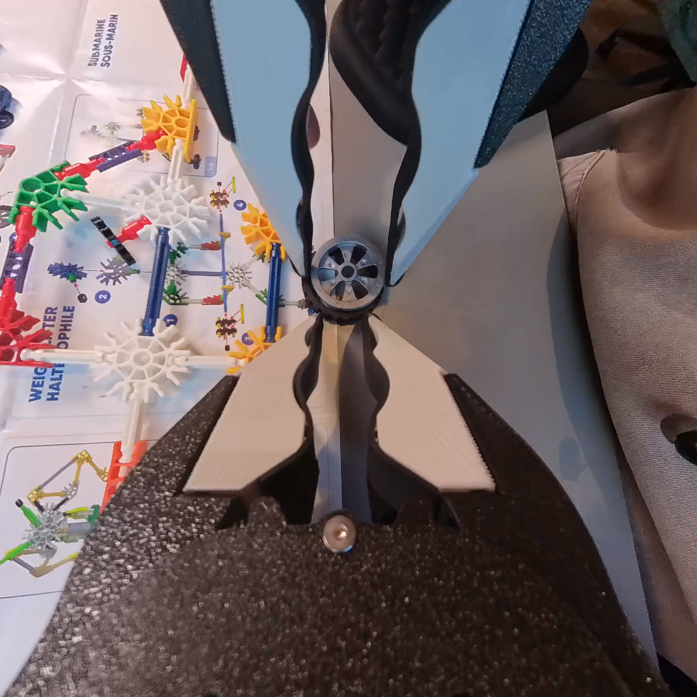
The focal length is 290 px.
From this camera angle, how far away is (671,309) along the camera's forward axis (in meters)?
0.128

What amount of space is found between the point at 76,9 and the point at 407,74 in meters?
0.240

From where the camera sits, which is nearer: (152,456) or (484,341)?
(152,456)

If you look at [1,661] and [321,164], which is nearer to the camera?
[1,661]

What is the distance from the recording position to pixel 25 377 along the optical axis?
5.10 inches

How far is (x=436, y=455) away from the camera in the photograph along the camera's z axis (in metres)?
0.071

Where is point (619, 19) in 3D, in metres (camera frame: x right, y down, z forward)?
(1.287, -1.566, 1.390)

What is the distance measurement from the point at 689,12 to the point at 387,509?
164.4cm

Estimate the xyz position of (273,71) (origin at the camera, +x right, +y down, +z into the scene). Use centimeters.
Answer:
(-2.0, -7.4, 7.8)

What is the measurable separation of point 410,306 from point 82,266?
16.8 cm

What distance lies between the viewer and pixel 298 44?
0.073 metres

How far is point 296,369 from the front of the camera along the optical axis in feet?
0.319

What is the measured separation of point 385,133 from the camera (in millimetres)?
190

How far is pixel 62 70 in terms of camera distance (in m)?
0.165

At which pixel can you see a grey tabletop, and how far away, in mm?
(490, 339), 169 mm

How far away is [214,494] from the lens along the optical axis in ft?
0.205

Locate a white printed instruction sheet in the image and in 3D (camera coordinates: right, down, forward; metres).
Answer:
(75,415), at (-0.121, 0.029, 0.129)

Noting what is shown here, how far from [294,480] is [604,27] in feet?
7.695

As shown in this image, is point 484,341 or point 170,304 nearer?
point 170,304
